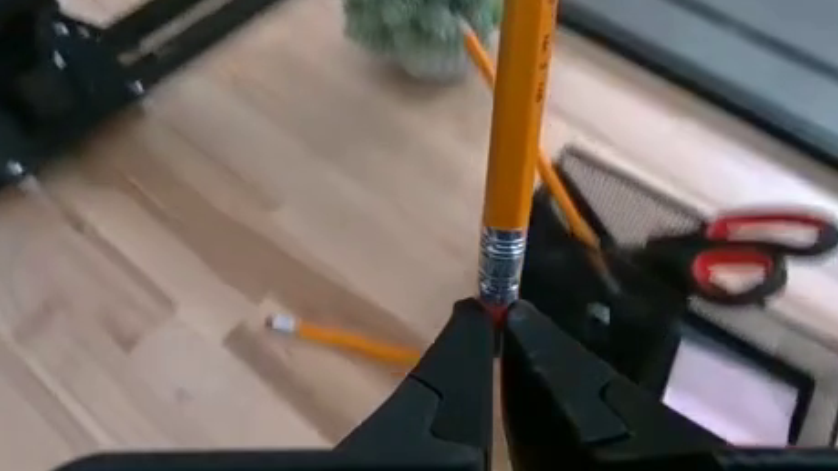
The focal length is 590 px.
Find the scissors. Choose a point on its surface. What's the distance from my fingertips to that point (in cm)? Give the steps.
Where the fingertips would meet: pixel (503, 321), depth: about 10.9 cm
Scissors: pixel (723, 261), depth: about 28.9 cm
Forward = object depth - fingertip depth = 28.9 - 10.9 = 18.0 cm
Right of the fingertips: about 12.6 cm
Down from the fingertips: about 0.2 cm
Straight-line distance = sqrt(forward^2 + right^2 + down^2) = sqrt(18.0^2 + 12.6^2 + 0.2^2) = 22.0 cm
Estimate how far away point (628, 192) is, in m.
0.350
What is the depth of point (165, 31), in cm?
52.9
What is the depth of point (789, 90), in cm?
163.1
